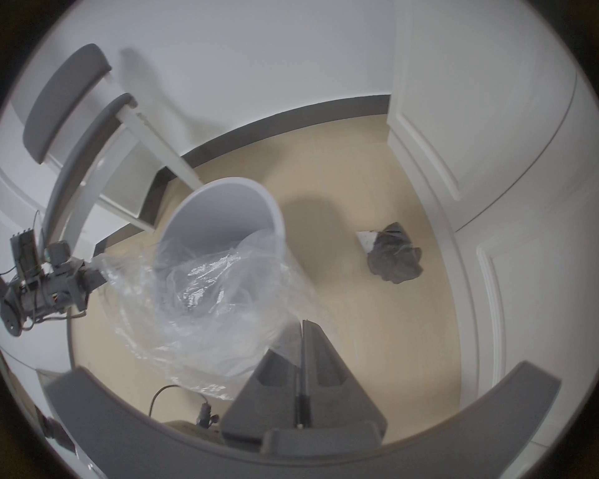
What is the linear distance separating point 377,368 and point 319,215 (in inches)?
16.01

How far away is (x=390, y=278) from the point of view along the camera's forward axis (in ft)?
0.851

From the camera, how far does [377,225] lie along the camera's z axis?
39.3cm

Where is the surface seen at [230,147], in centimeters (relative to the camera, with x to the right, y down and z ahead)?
(-31.2, -42.1, 63.6)

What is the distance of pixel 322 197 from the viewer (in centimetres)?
45.6

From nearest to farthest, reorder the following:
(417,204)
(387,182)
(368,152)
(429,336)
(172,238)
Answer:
1. (172,238)
2. (429,336)
3. (417,204)
4. (387,182)
5. (368,152)

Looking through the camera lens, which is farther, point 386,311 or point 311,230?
point 311,230

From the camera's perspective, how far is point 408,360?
10.49 inches

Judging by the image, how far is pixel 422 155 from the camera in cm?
29.0

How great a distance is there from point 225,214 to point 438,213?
0.470 metres

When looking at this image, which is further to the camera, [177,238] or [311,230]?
[311,230]

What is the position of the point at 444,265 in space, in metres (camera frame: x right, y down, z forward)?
(0.363, 0.064, 0.317)

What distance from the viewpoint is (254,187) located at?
0.203m

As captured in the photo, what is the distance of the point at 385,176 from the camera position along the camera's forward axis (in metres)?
0.437

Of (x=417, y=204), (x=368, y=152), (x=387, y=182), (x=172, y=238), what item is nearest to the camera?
(x=172, y=238)

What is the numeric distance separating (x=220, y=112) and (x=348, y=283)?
744mm

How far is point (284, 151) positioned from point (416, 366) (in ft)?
2.526

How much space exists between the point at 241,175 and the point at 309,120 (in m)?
0.365

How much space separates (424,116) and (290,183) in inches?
15.88

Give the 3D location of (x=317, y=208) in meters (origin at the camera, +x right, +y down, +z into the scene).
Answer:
(0.052, -0.088, 0.447)

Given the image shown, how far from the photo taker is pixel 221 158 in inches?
25.66

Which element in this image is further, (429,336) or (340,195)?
(340,195)

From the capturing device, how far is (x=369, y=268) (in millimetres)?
361
